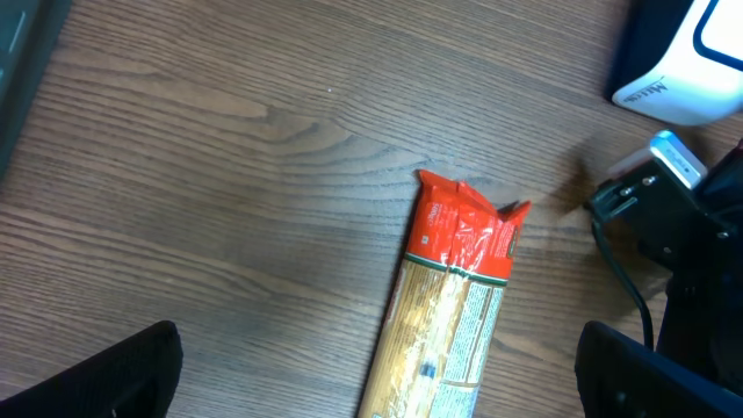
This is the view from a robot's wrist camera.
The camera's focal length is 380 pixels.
<question>How far must I translate sideways so my jaws align with the long orange pasta packet? I need it in mm. Roughly is fine.</question>
<answer>55 millimetres to the right</answer>
<question>With 200 millimetres more along my pointing direction, would I still be short of the long orange pasta packet? Answer yes or no.</question>
<answer>no</answer>
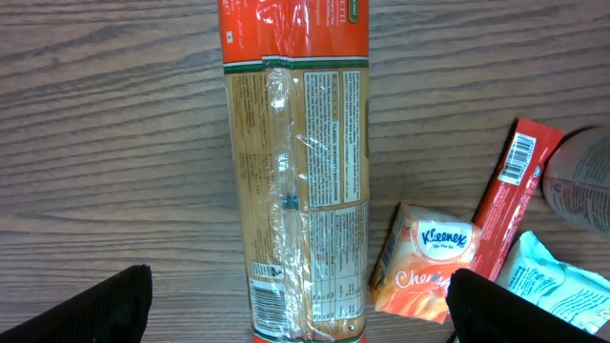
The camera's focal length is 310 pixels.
<question>How far must I translate sideways so my jaws align with the barcode? I need it in mm. Roughly is fine.</question>
<answer>22 millimetres to the left</answer>
<question>With 40 millimetres more along my pointing direction, would I still be short of the spaghetti pack? Answer yes or no.</question>
<answer>yes</answer>
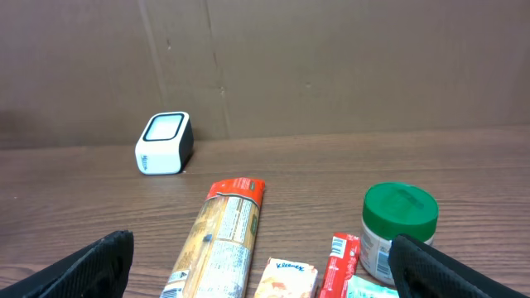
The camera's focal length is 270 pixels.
<question>How far must I translate sideways so my jaws align with the long pasta packet? I need it in mm. Roughly is fine.</question>
<answer>44 millimetres to the left</answer>
<question>With 80 millimetres more along my pointing direction, would I still be short of the Kleenex pack at pixel (285,280)? Answer yes or no.</question>
<answer>yes</answer>
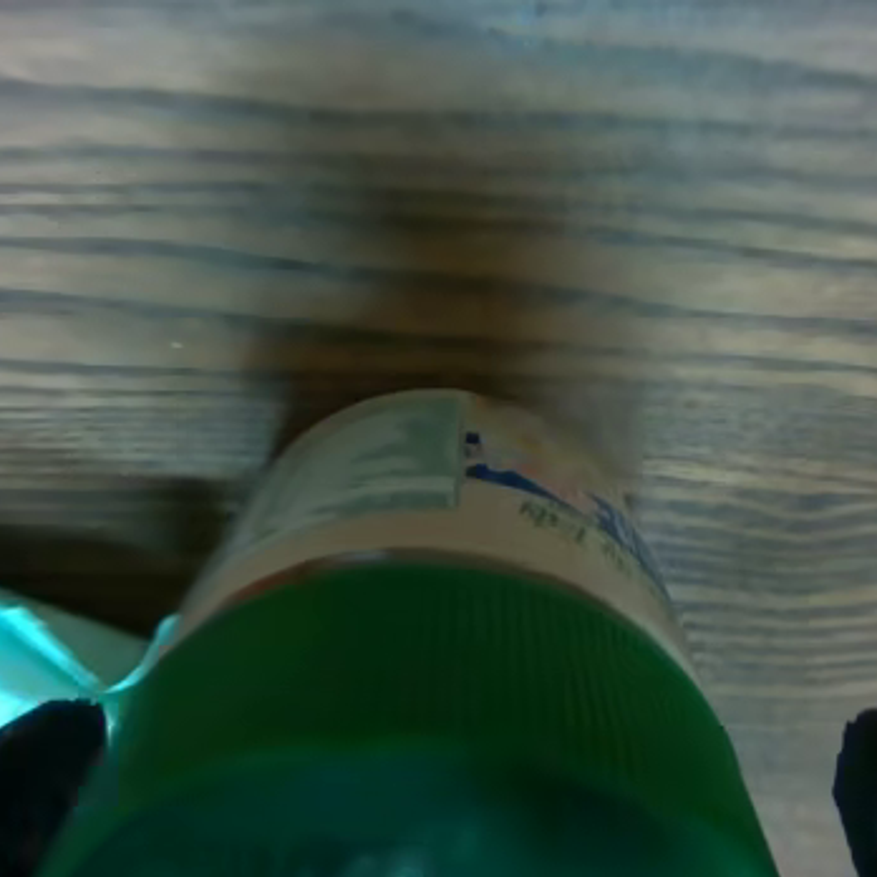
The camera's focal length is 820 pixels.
<question>How far must I translate sideways so my jaws align with the bottle at pixel (429,515)? I need it in mm. Roughly is fine.</question>
<answer>4 millimetres to the left</answer>
